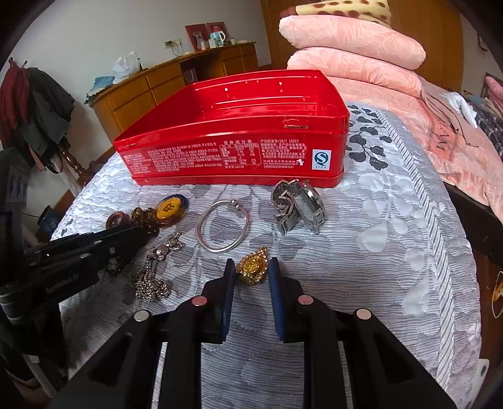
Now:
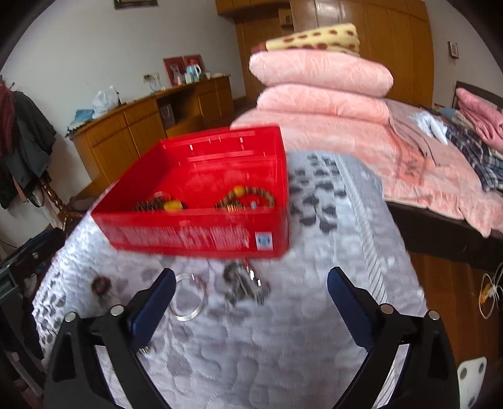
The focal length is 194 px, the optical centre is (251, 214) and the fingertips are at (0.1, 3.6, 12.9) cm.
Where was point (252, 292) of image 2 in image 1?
[307, 217]
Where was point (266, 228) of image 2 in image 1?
[325, 143]
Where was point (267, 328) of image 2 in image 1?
[325, 261]
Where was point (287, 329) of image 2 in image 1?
[348, 263]
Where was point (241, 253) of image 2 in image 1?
[291, 175]
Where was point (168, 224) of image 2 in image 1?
[207, 137]
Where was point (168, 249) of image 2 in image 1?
[203, 177]
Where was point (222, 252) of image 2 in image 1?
[269, 175]
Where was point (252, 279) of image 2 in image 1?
[309, 198]
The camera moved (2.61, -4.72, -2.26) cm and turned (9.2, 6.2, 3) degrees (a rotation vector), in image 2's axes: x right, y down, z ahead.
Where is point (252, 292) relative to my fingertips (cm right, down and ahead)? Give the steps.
Match in image 1: (307, 217)
Lens distortion: too large to triangulate
Depth by eye ~ 15.5 cm
Right of the camera ~ 0.1 cm
Down from the camera ~ 6.6 cm
From the fingertips = (right, down, depth) - fingertips = (0.1, 6.6, 15.5) - (0.1, 3.6, 12.9) = (0.0, 3.0, 2.6) cm
Between the fingers? no
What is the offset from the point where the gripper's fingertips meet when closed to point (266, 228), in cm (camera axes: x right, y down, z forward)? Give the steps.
Match in image 1: (325, 143)
Lens distortion: too large to triangulate
Depth by eye ~ 16.4 cm
Right of the camera = (x - centre x) * depth / focal length = (266 - 251) * 16.4 / 194 = 1.3 cm
Down from the camera = (y - centre y) * depth / focal length = (228 - 214) * 16.4 / 194 = 1.2 cm
From the fingertips = (right, down, depth) - fingertips = (1.3, 1.2, 16.4) - (0.1, 3.6, 12.9) = (1.2, -2.4, 3.5) cm
Between the fingers? no
